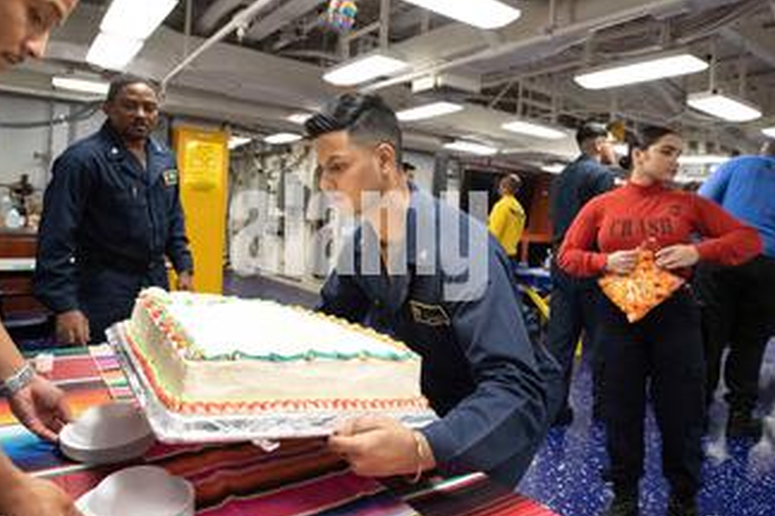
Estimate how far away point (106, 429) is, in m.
1.008
